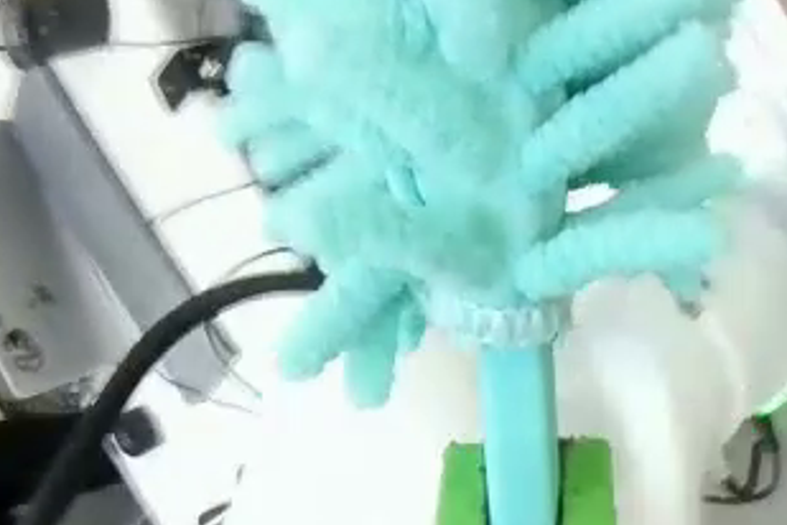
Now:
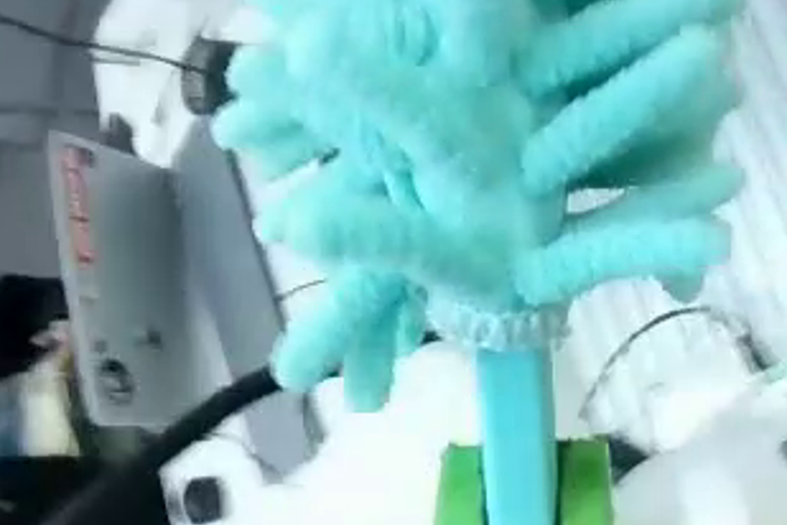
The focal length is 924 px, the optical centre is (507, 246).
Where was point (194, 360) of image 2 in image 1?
[86, 301]
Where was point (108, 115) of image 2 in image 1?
out of view
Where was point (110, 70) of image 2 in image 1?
out of view
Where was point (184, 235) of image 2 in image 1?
[42, 182]
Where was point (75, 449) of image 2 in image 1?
out of view
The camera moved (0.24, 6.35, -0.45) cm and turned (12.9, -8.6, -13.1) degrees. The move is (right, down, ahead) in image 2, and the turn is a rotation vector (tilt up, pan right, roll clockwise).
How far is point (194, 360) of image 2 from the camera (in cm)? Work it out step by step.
Match in image 1: (86, 301)
Lens distortion: too large to triangulate
Depth ≈ 103.0 cm
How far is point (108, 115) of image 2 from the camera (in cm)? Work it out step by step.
Match in image 1: out of view, so can't triangulate
Depth ≈ 129.2 cm
